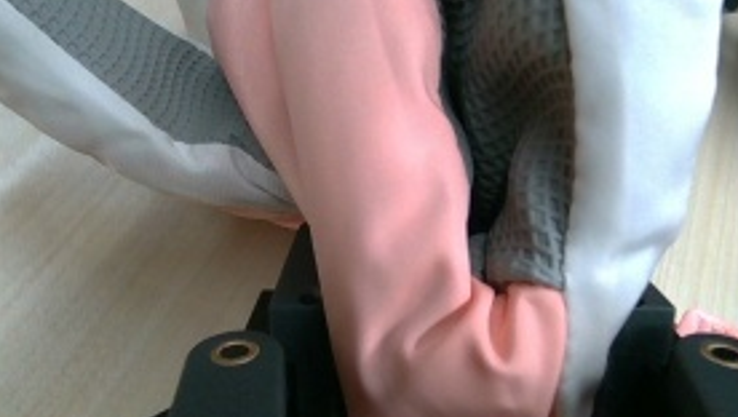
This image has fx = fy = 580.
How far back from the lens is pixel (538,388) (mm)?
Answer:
66
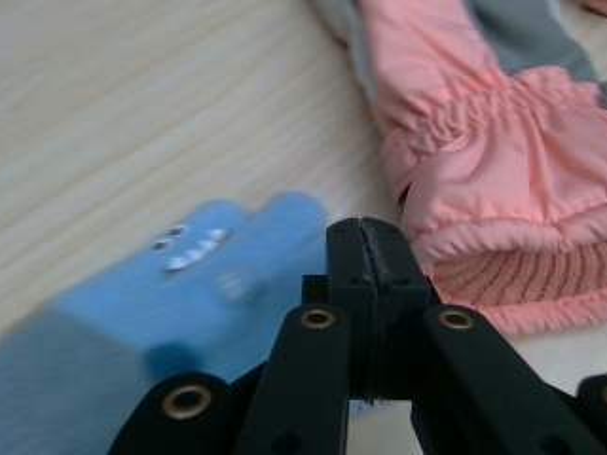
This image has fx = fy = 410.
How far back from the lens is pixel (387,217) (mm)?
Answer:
146
